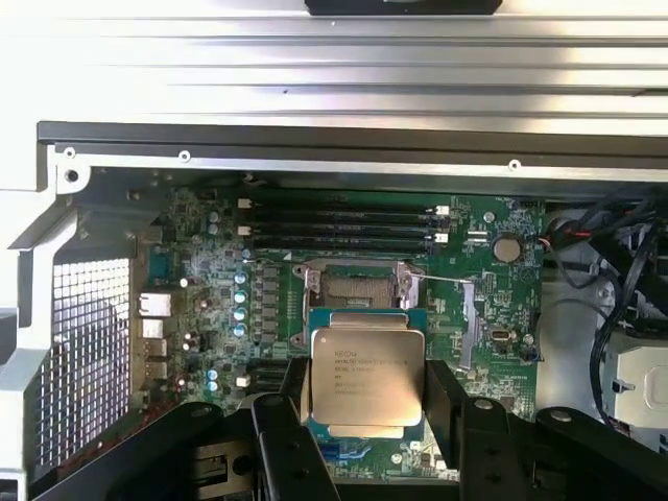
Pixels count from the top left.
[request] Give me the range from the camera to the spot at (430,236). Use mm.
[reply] around 320 mm
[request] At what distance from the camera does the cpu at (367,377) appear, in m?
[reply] around 0.143 m
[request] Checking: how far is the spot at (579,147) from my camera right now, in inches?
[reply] around 6.7 in
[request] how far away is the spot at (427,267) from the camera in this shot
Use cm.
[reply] around 32.7 cm
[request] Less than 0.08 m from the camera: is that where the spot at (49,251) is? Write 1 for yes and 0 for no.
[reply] 0
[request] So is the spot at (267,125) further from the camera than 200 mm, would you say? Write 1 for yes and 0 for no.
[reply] 0
